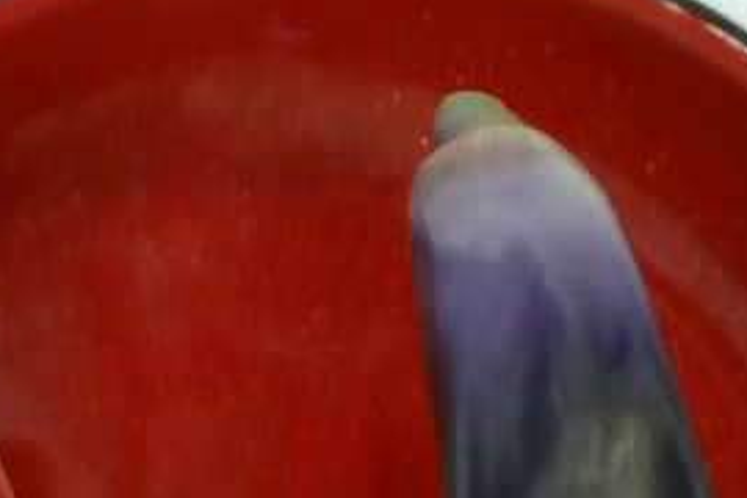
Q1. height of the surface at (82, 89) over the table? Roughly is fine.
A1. 0.02 meters

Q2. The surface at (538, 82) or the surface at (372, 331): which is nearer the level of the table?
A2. The surface at (372, 331)

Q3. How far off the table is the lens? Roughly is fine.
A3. 0.28 meters

